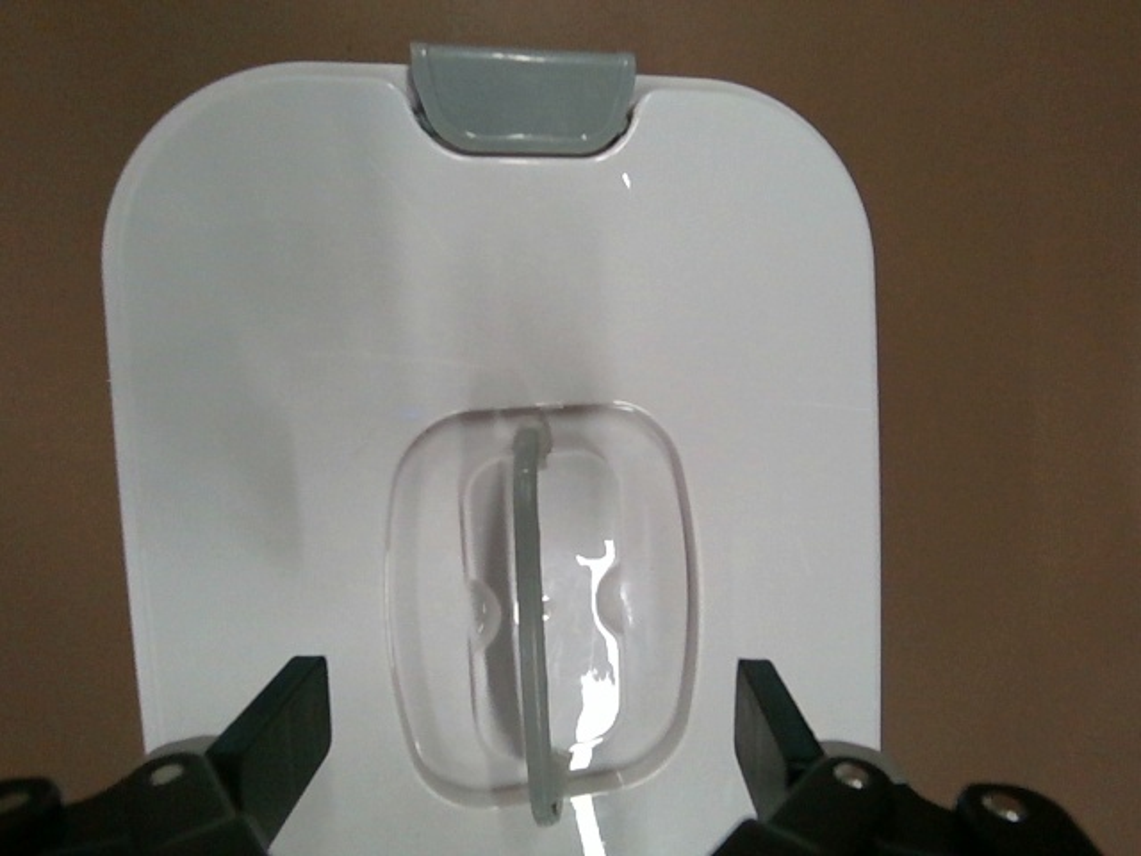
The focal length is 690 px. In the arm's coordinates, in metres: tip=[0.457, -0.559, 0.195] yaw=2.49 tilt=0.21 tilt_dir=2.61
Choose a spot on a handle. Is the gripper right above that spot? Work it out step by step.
Handle: at (535, 625)
Where the gripper would land: (511, 634)
Gap right in the image: about 0.007 m
Gap up in the image: about 0.003 m
Image right, in the arm's axes = (cos(yaw), sin(yaw)) = (cos(2.49), sin(2.49)) = (-0.795, 0.606)
Image up, in the arm's axes = (-sin(yaw), cos(yaw)) = (-0.606, -0.795)
Move = gap right * image right + gap up * image up = 0.007 * (-0.795, 0.606) + 0.003 * (-0.606, -0.795) = (-0.007, 0.002) m
New position = tip + move = (0.457, -0.559) + (-0.007, 0.002) = (0.450, -0.557) m
Distance to move = sqrt((-0.007)^2 + 0.002^2) = 0.007 m
Lined up (within 0.02 m)? 0.007 < 0.02, so yes
